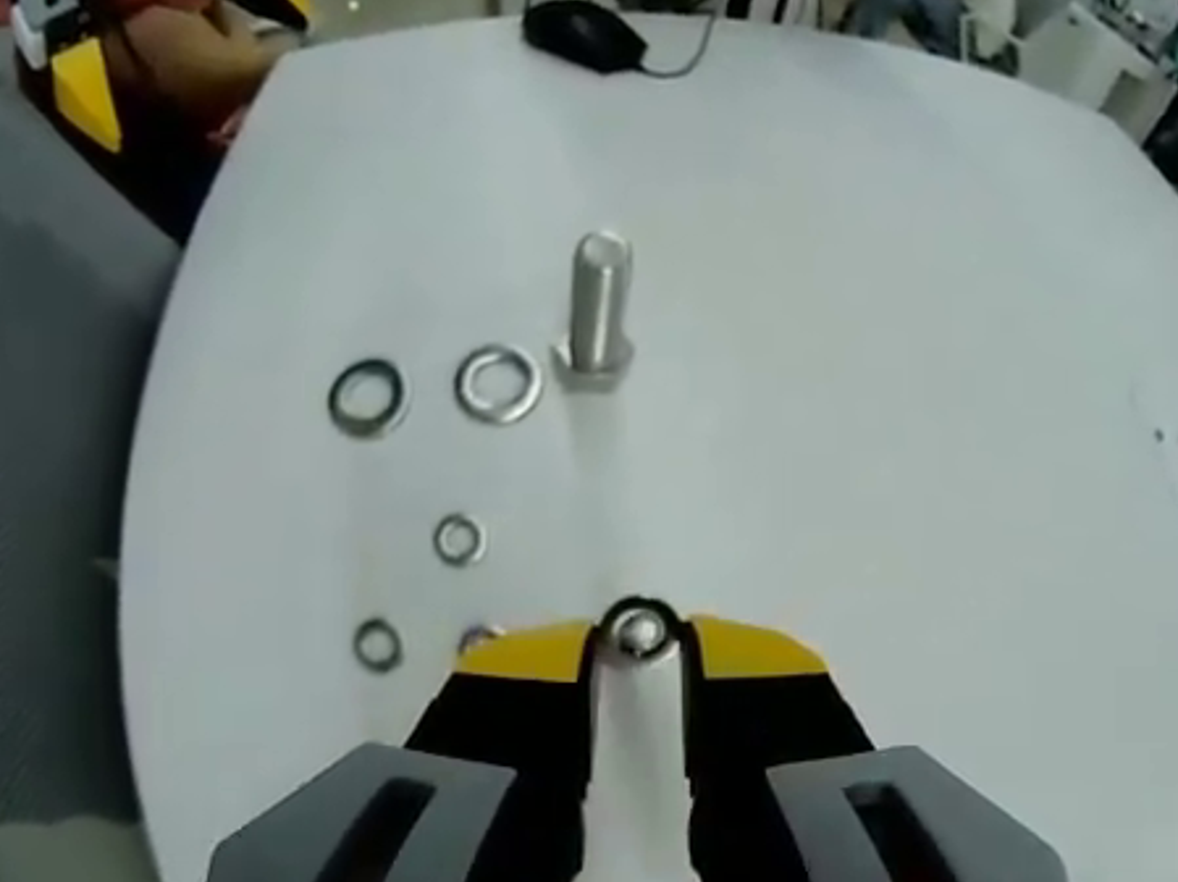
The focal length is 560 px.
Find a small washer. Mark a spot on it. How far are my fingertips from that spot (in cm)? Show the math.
Where the fingertips would meet: at (635, 631), depth: about 12.5 cm
Small washer: at (497, 355), depth: about 22.9 cm
Forward = object depth - fingertip depth = 22.9 - 12.5 = 10.4 cm
Right of the fingertips: about -5.5 cm
Down from the fingertips: about -7.1 cm
Distance = sqrt(forward^2 + right^2 + down^2) = sqrt(10.4^2 + (-5.5)^2 + (-7.1)^2) = 13.7 cm
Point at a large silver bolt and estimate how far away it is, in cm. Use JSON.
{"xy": [594, 355], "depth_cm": 21.2}
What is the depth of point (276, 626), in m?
0.161
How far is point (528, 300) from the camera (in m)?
0.246
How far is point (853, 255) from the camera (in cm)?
28.4
